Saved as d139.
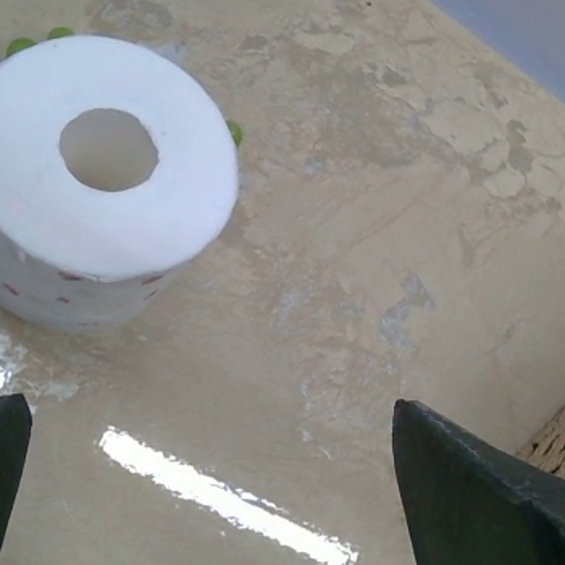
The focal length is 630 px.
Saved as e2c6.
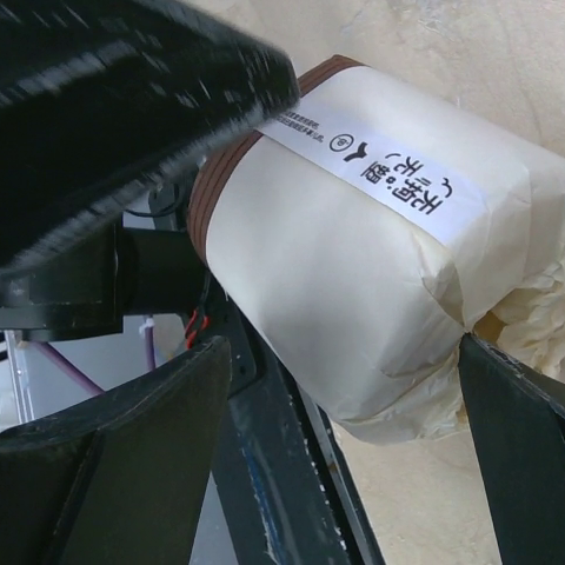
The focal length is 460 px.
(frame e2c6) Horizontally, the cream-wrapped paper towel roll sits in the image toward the right.
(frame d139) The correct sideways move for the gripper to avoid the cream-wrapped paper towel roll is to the right.
